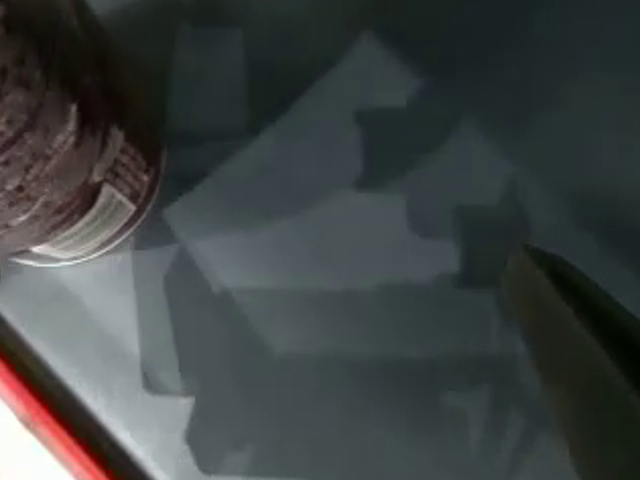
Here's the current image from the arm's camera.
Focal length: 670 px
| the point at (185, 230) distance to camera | 0.206 m. |
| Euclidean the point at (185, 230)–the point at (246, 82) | 0.051 m. |
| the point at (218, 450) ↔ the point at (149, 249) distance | 0.066 m. |
